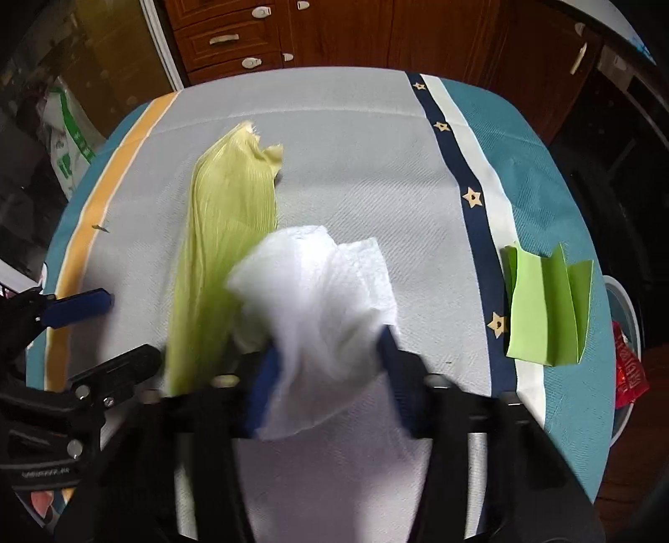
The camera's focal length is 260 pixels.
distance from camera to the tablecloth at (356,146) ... 18.6 centimeters.
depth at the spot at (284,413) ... 10.8 centimeters.
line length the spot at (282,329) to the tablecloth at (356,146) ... 15.3 centimeters.
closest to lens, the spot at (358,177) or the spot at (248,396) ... The spot at (248,396).
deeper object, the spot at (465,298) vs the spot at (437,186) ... The spot at (437,186).
